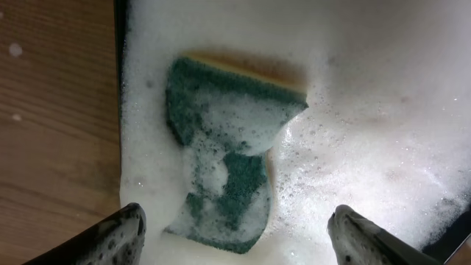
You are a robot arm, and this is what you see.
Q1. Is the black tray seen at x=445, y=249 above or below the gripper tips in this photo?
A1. Below.

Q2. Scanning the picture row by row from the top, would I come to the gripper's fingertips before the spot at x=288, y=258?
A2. Yes.

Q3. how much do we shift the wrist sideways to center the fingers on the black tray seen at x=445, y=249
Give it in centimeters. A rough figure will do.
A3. 16 centimeters to the right.

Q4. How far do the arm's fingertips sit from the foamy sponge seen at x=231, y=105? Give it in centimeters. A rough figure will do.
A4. 7 centimeters.

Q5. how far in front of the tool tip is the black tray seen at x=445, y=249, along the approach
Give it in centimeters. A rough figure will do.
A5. 5 centimeters.

